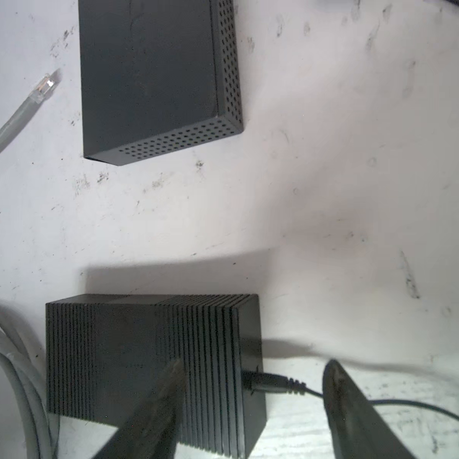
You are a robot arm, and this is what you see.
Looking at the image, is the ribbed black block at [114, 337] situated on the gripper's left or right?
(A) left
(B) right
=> (A) left
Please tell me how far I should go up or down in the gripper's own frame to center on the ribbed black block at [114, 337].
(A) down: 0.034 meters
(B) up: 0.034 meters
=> (A) down: 0.034 meters
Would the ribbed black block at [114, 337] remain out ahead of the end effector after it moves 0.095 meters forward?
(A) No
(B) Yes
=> (A) No
